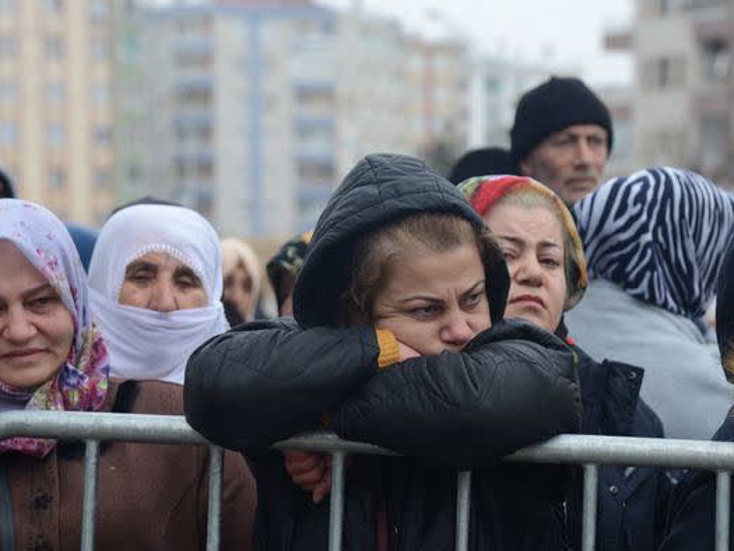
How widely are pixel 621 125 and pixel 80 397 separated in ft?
255

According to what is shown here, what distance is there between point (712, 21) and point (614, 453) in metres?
59.6

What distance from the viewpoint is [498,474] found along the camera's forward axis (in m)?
3.09

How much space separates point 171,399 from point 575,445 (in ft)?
3.66

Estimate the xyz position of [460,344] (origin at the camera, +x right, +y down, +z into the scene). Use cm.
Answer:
(18, 14, 307)

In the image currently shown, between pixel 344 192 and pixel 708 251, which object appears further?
pixel 708 251

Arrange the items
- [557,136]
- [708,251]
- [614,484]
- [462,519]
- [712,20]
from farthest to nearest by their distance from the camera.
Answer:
[712,20]
[557,136]
[708,251]
[614,484]
[462,519]

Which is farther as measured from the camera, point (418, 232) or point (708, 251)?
point (708, 251)

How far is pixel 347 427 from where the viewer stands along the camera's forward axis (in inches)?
115

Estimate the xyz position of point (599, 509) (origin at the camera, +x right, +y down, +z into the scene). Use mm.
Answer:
(510, 514, 3442)

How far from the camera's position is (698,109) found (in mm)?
61387

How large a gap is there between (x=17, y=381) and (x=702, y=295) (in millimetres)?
1967

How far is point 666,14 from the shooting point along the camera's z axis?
62.1m

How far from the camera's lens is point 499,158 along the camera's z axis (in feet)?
21.8

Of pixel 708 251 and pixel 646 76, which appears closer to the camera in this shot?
pixel 708 251

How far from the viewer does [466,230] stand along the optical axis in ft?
10.1

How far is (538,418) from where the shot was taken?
291 centimetres

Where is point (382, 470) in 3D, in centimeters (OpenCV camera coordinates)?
(3, 38, 309)

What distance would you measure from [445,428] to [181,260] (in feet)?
7.35

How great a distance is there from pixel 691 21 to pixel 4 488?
60.2 m

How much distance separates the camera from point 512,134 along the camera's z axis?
20.9 feet

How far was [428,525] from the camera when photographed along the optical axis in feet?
9.95

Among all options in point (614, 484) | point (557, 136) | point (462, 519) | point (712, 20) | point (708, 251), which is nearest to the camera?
point (462, 519)
